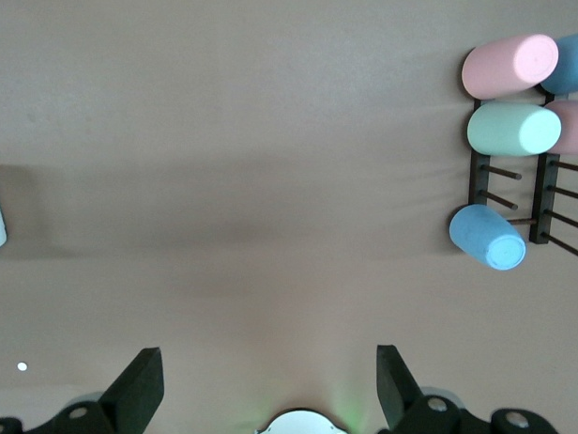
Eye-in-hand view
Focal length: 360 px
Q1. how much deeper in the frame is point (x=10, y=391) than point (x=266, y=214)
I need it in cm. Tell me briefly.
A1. About 12.5 cm.

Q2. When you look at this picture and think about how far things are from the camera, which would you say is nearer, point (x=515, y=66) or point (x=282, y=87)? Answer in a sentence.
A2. That would be point (x=515, y=66).

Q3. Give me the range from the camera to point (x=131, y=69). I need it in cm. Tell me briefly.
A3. Close to 54.6 cm.

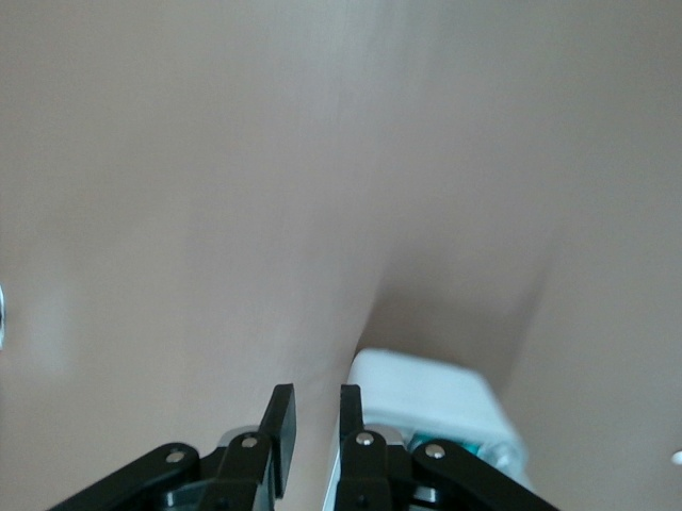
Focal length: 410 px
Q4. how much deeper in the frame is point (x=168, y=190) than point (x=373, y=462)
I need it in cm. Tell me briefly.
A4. About 29.8 cm.

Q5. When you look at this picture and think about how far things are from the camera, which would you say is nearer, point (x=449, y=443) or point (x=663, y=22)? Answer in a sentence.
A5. That would be point (x=449, y=443).

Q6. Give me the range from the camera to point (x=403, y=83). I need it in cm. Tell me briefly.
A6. Close to 37.2 cm.

